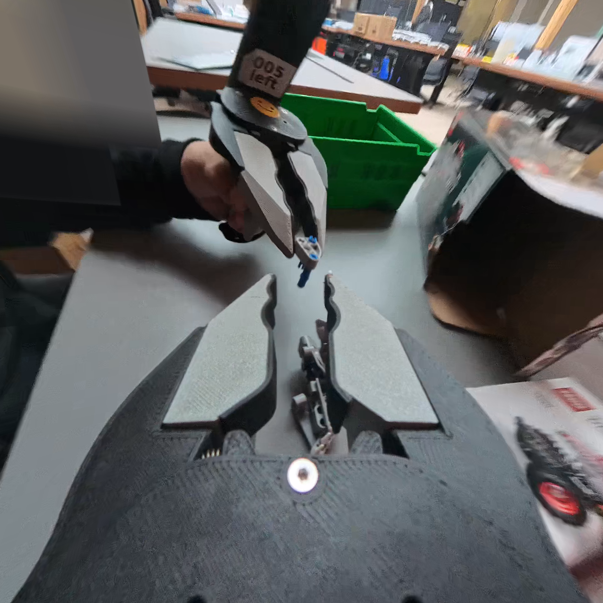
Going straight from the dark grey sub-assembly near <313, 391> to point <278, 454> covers 48mm.
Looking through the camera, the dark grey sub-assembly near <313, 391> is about 185mm away.
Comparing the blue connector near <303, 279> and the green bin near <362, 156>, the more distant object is the green bin.
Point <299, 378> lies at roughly 215mm from the camera.
